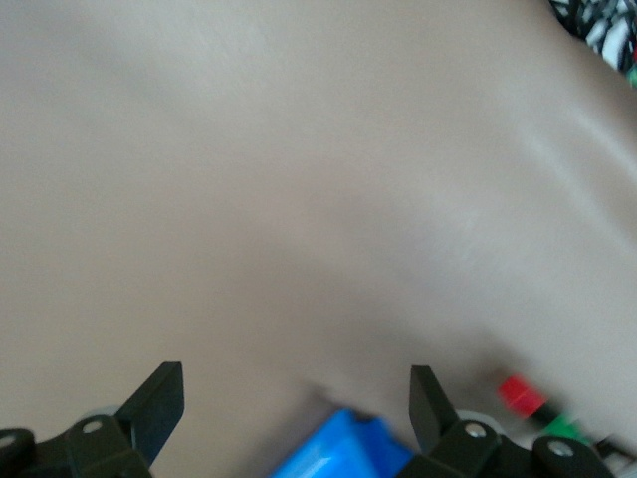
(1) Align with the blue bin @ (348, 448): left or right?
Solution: Easy: right.
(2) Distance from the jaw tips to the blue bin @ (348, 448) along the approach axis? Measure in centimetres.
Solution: The blue bin @ (348, 448) is 29.0 centimetres ahead.
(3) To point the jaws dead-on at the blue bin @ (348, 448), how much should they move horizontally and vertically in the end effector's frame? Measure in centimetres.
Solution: Move the gripper 4.3 centimetres to the right and 21.6 centimetres down.
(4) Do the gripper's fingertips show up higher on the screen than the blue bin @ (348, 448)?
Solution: Yes.
